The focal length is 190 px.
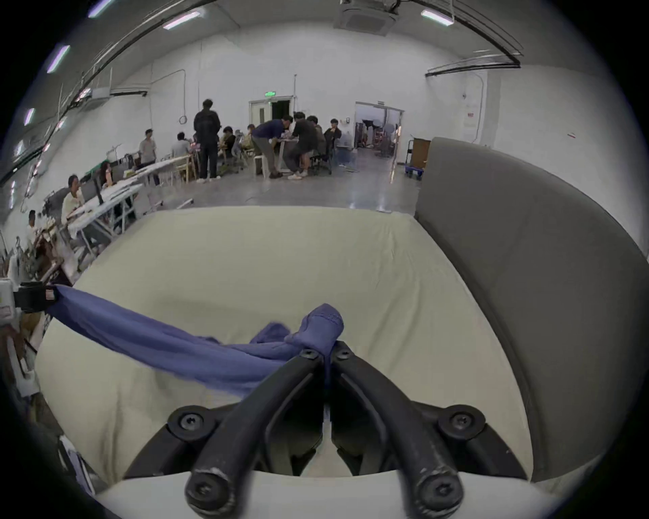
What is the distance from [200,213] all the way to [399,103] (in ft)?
23.101

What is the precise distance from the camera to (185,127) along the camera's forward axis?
4.654 metres

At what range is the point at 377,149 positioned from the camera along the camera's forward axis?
5909mm

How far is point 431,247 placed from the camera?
0.813m

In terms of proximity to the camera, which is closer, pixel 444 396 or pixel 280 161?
pixel 444 396

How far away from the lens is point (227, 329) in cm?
44.5

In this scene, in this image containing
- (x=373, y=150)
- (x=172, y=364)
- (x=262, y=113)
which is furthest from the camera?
(x=373, y=150)

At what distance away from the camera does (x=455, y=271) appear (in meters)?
0.680

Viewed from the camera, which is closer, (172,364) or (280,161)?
(172,364)

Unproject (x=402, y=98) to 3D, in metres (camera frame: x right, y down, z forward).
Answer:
(2.618, -5.456, 4.629)

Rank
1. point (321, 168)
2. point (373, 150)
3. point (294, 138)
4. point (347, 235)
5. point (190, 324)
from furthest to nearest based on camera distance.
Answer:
point (373, 150) > point (321, 168) > point (294, 138) > point (347, 235) > point (190, 324)

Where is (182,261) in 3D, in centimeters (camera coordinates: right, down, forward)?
(-58.3, 0.9, 64.9)

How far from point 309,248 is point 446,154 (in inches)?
31.14

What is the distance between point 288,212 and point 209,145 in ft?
11.475

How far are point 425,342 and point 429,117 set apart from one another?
7.759 meters

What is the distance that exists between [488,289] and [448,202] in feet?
1.440

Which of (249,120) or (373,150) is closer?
(249,120)

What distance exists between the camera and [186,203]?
2.280m

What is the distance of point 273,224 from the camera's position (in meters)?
0.916

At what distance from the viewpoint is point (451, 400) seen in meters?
0.303

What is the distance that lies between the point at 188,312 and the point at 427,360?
2.231 feet

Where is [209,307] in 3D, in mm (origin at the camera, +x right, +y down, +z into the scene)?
(-342, 143, 496)

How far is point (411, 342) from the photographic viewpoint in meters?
0.440
